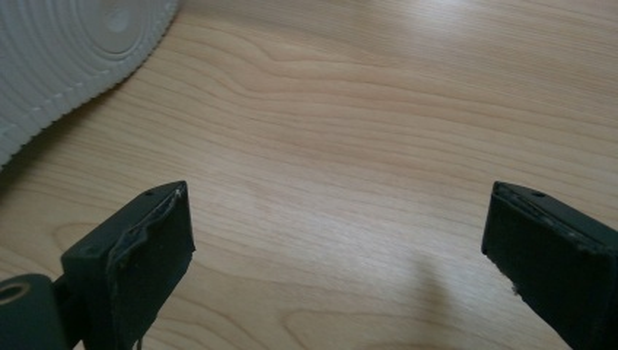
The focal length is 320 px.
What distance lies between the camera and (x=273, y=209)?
13.1 cm

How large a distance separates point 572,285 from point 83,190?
0.551 feet

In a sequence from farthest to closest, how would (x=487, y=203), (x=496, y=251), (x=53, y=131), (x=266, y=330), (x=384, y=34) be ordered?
(x=384, y=34)
(x=53, y=131)
(x=487, y=203)
(x=266, y=330)
(x=496, y=251)

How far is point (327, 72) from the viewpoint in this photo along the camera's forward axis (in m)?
0.168

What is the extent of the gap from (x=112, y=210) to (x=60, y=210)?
0.023m

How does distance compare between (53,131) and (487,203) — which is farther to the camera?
(53,131)

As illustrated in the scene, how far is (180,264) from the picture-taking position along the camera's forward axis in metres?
0.081

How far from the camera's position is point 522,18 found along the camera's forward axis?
0.609ft

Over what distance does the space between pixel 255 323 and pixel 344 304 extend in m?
0.032

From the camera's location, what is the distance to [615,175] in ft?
0.443

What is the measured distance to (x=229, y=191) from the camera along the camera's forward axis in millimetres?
135

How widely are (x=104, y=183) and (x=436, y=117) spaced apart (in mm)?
155

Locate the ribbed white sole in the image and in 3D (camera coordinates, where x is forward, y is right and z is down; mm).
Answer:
(66,59), at (133, -102, -49)

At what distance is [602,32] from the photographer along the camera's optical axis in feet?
0.584

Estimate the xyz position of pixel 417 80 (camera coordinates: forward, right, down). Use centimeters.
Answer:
(16.3, 5.6, -4.8)

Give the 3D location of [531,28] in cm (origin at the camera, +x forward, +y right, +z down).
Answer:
(18.1, 12.8, -8.4)

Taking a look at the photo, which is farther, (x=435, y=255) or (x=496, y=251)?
(x=435, y=255)

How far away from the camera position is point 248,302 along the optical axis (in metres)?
0.113
